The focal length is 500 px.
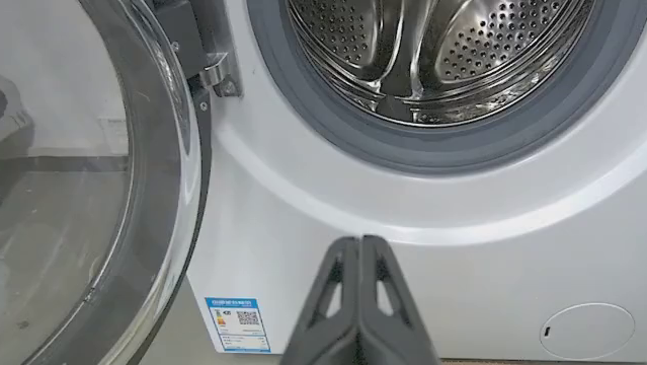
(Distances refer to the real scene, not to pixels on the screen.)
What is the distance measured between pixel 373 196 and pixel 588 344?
0.34 m

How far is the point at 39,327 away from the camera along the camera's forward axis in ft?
1.13

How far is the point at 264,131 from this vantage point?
50.9 centimetres

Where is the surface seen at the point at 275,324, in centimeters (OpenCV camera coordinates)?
(-6.2, 18.5, 63.9)

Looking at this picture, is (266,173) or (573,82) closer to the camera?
(573,82)

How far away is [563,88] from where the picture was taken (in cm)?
44.6

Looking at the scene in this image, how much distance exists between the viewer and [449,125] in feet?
1.67

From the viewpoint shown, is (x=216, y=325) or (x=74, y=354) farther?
(x=216, y=325)

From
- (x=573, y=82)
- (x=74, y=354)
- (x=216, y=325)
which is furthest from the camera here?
(x=216, y=325)

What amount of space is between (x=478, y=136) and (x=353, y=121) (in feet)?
0.41

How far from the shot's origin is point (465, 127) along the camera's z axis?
0.50 m

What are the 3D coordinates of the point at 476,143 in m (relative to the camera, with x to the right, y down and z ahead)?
(0.151, -0.038, 0.485)

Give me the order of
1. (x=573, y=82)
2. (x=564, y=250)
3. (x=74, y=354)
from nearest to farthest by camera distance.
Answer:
1. (x=74, y=354)
2. (x=573, y=82)
3. (x=564, y=250)

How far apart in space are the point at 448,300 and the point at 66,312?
1.293 ft

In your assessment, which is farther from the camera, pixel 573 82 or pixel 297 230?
pixel 297 230

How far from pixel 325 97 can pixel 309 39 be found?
0.07m

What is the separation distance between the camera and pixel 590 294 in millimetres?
534

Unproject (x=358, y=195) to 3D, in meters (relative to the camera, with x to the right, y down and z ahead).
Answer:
(0.038, 0.015, 0.531)

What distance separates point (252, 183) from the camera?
52.1cm

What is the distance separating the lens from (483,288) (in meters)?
0.55

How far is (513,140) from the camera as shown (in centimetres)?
46.8

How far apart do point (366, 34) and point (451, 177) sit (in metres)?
0.34

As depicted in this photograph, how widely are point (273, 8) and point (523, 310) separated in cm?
42.9
